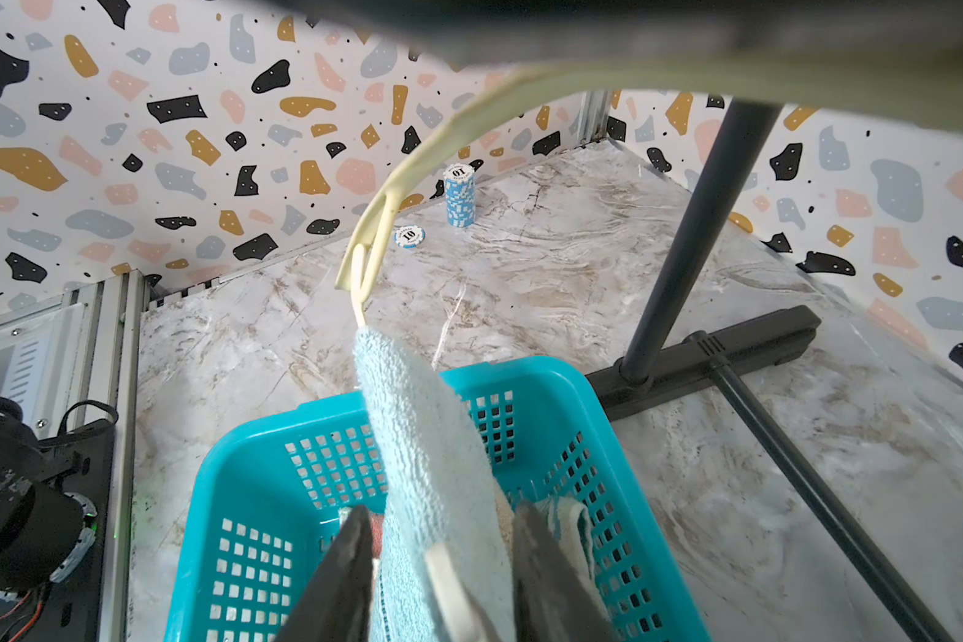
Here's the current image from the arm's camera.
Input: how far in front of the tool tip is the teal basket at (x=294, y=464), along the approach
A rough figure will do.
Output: about 6 in
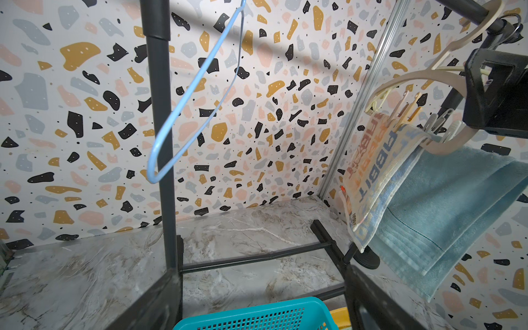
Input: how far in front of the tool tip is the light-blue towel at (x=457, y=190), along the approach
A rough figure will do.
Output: about 8 in
